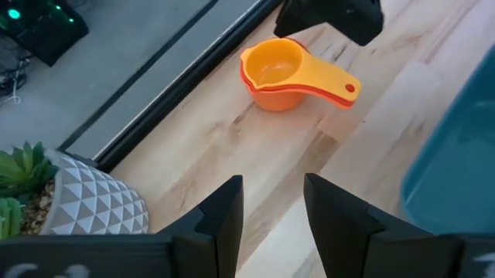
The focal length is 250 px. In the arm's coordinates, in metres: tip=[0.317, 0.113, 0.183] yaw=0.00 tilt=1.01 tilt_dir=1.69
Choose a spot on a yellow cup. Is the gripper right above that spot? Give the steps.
Yellow cup: pixel (278, 65)
Where the gripper would land: (295, 263)
Offset right in the picture ≈ 0.007 m (as if seen from straight overhead; perspective puts the point's pixel left of the landing spot)
Offset up in the picture ≈ 0.222 m
Picture right, in the arm's axes = (cos(yaw), sin(yaw)) = (cos(0.00), sin(0.00)) = (1.000, 0.000)
Picture up, in the arm's axes = (-sin(yaw), cos(yaw)) = (0.000, 1.000)
Move = offset right × picture right + offset up × picture up = 0.007 × (1.000, 0.000) + 0.222 × (0.000, 1.000) = (0.007, 0.222) m
Goal = tip + move = (0.317, 0.113) + (0.007, 0.222) = (0.324, 0.335) m
Distance to move = √(0.007² + 0.222²) = 0.222 m
Lined up (within 0.02 m)? 0.222 ≥ 0.02, so no
